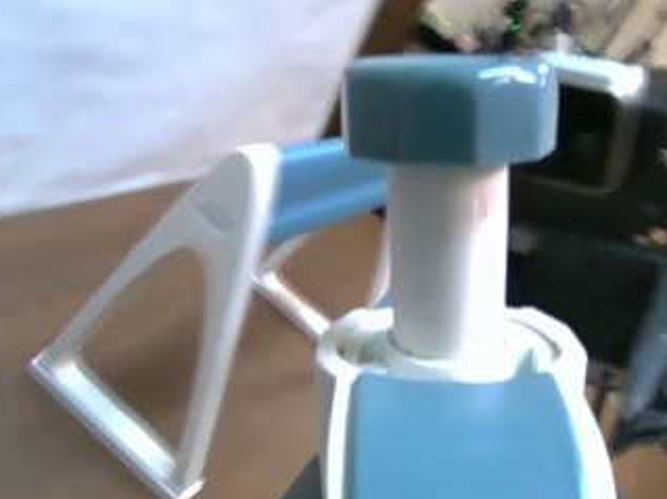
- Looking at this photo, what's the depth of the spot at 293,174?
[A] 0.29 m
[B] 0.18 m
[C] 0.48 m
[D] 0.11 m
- C
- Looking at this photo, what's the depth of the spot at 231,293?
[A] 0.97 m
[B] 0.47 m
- B
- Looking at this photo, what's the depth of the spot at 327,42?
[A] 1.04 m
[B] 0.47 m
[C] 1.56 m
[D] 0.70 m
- A
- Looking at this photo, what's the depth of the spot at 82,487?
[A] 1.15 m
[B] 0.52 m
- B
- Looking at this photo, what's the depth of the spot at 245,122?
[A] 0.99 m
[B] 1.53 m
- A
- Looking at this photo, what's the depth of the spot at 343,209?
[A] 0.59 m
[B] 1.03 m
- A
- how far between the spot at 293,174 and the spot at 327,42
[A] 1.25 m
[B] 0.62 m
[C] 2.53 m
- B
